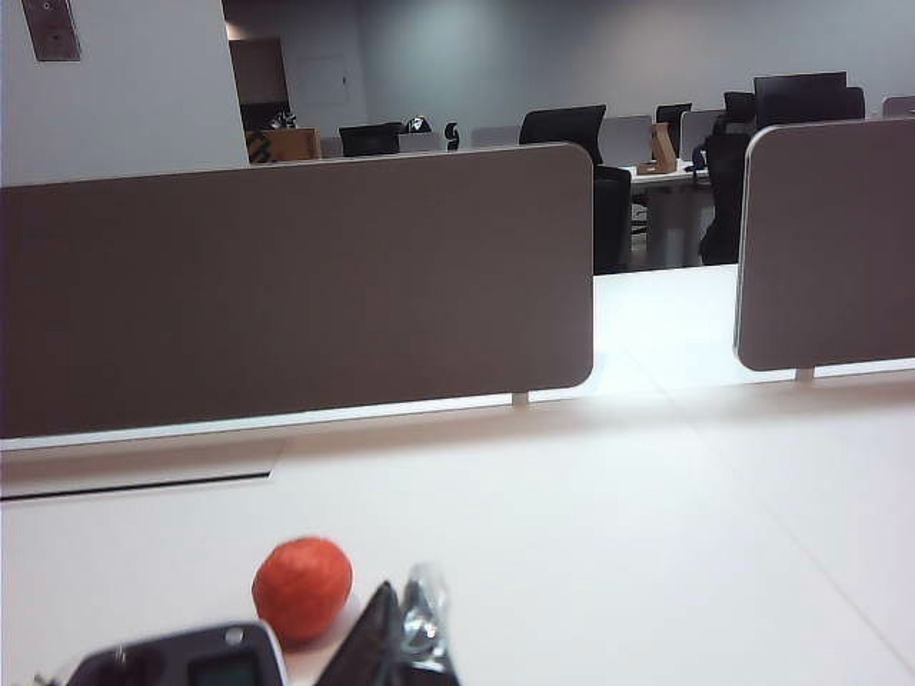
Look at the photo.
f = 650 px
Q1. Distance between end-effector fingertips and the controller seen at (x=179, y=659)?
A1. 426 mm

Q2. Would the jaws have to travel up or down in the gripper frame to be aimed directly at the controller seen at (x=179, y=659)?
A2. down

